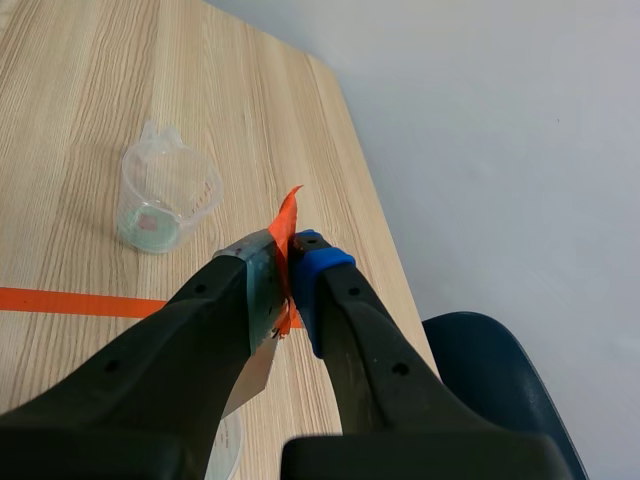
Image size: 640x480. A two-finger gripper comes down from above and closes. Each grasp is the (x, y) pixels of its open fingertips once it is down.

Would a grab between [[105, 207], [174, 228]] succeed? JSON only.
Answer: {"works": false, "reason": "finger_hits_object"}

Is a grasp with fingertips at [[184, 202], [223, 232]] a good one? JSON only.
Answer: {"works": true}

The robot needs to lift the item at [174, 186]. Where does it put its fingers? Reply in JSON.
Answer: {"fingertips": [[111, 231], [167, 206]]}

